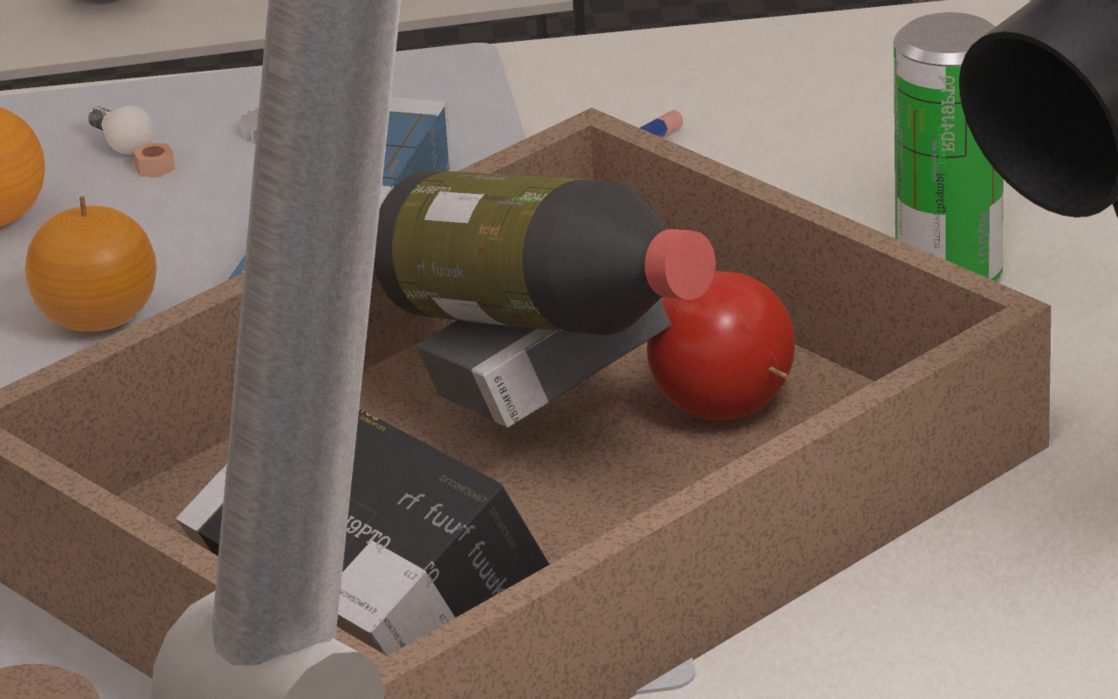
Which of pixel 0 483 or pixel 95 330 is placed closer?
pixel 0 483

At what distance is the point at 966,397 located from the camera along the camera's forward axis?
173.5 centimetres

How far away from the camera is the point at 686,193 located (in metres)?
1.90

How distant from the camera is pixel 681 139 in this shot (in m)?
2.08

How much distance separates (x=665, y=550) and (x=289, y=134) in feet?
1.46

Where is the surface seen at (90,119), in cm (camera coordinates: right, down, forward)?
(-25.3, -12.4, 210.0)

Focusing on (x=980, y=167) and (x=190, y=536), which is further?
(x=980, y=167)

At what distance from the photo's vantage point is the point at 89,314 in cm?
189.9

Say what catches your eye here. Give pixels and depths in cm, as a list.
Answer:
- can [942,149]: 187.1 cm
- bottle [533,252]: 171.3 cm

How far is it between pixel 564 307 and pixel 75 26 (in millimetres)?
1491

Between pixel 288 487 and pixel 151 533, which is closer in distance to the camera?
pixel 288 487

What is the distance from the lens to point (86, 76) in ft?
12.22

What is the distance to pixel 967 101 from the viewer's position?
5.166ft

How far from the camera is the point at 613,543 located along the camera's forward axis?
5.270 ft

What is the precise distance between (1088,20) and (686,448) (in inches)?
14.10

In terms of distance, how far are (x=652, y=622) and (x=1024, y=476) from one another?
9.04 inches

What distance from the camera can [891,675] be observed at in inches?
64.74

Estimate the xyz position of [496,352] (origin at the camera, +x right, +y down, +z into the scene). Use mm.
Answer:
(-28, 1, 1766)
